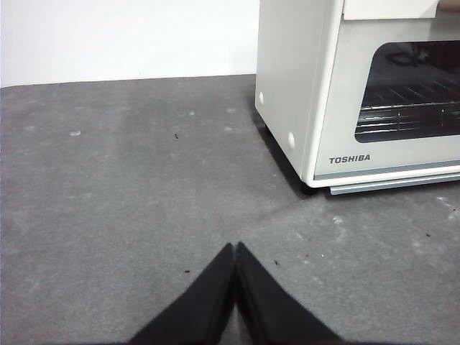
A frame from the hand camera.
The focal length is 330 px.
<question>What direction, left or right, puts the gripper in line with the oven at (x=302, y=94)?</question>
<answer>Right.</answer>
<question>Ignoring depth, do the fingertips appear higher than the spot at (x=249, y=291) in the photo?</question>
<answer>Yes.</answer>
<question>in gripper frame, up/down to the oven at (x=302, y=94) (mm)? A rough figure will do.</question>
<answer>34 millimetres up.</answer>
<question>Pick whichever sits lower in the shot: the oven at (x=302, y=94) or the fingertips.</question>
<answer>The fingertips.</answer>
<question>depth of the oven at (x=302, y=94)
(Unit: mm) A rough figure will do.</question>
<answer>About 296 millimetres.</answer>
